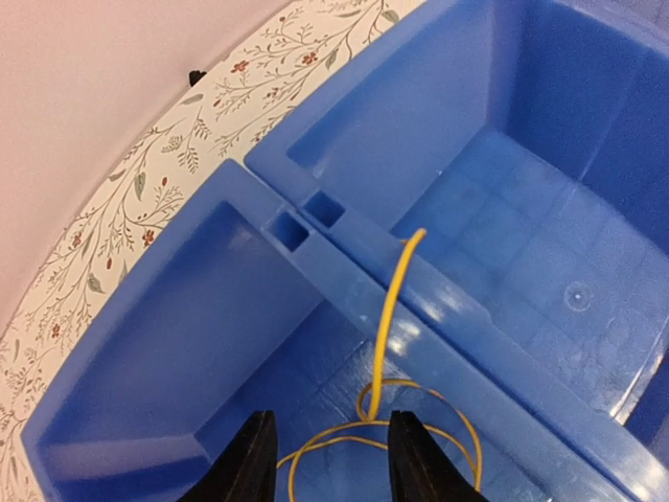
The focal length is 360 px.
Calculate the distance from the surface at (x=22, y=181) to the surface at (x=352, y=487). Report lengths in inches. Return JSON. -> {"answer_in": 15.6}
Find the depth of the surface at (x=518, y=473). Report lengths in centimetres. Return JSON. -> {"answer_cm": 13.6}
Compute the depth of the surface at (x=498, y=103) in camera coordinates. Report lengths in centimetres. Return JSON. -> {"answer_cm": 18.9}
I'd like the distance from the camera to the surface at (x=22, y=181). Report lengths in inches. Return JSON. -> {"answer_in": 10.5}
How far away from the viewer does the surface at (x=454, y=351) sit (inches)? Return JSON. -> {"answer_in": 2.8}
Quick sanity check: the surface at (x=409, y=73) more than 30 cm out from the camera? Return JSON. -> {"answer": false}
